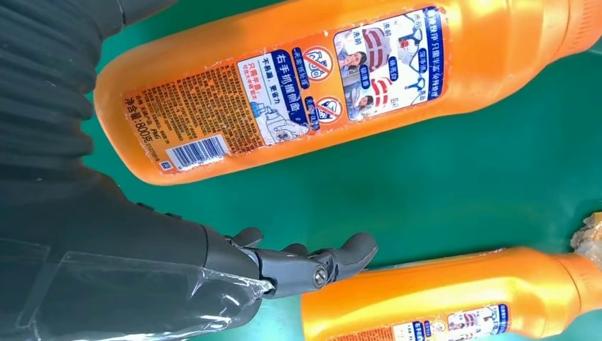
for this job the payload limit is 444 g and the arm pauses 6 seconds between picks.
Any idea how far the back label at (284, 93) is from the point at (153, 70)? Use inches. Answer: Close to 2.7 inches.
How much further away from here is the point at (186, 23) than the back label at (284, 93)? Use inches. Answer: Estimated 1.2 inches.
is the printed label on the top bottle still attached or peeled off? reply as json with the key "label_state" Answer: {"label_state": "attached"}
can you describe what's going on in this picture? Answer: a dark grey robot hand reaches in from the left over a green background. there are two orange plastic bottles, one near the top and one at the lower right, both with printed labels covered in chinese text and little pictures.
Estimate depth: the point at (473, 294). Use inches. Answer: 9.4 inches from the camera.
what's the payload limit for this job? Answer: 444 g
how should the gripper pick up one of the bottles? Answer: around the body, firm but without squeezing hard
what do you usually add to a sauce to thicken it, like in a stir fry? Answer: cornstarch mixed with cold water
